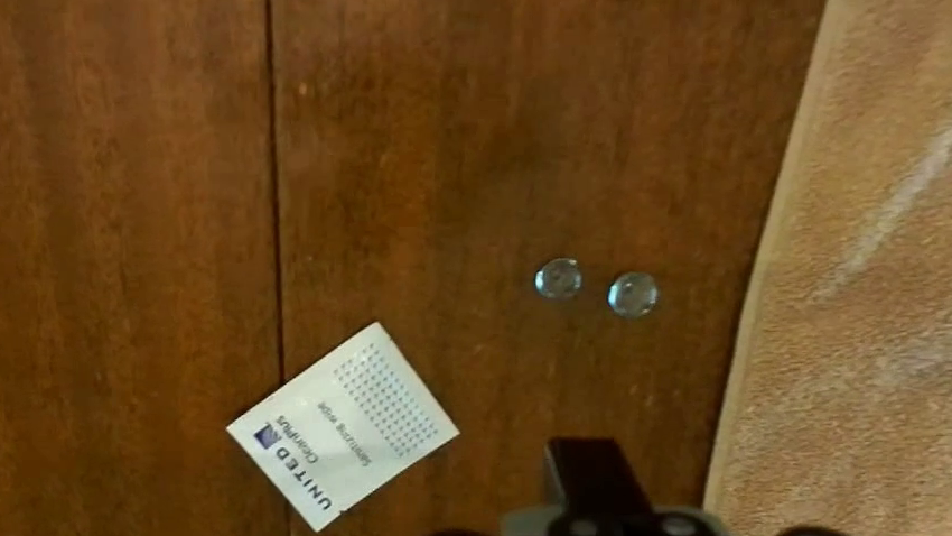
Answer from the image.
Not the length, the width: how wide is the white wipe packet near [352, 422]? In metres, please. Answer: 0.079
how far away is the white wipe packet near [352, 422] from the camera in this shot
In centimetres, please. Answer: 35.7
